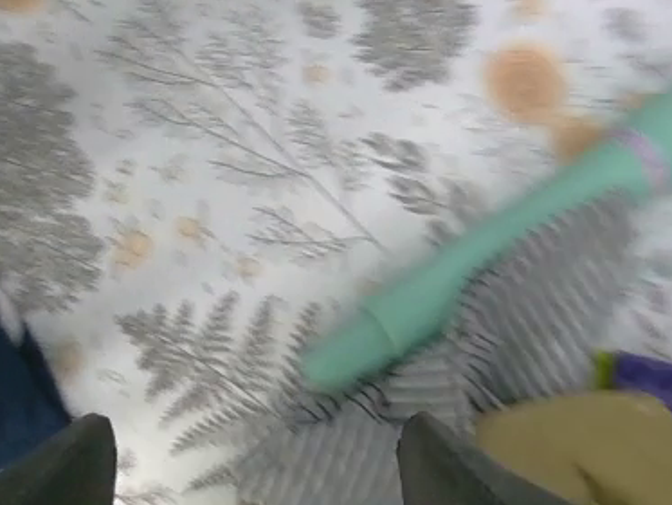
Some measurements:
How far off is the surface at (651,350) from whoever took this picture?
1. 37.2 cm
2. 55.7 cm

1

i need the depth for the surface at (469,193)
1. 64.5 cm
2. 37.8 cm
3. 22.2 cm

2

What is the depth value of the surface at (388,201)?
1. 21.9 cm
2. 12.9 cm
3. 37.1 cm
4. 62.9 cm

3

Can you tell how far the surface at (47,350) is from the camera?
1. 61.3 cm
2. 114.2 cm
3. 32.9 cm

3

